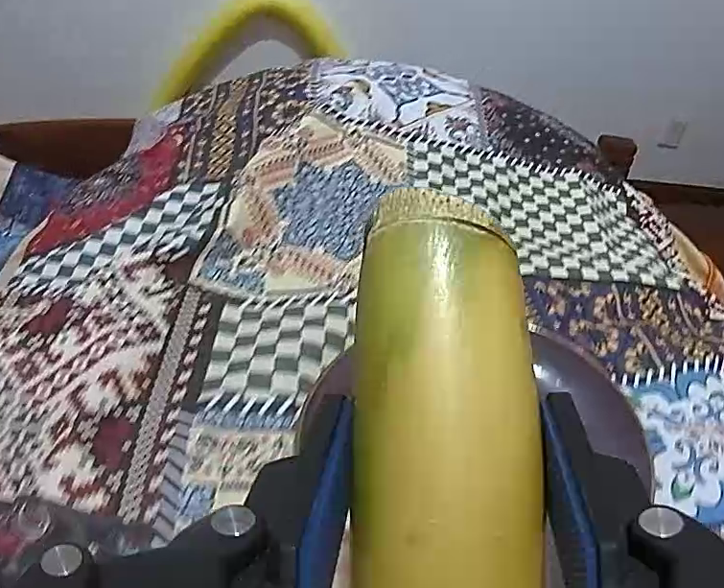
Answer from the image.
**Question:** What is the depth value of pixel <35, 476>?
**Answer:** 25.4 cm

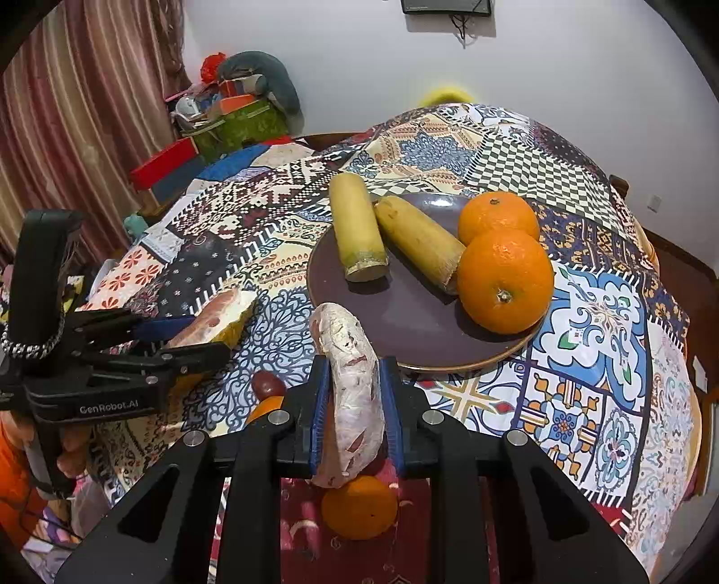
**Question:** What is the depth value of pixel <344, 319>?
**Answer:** 13.4 cm

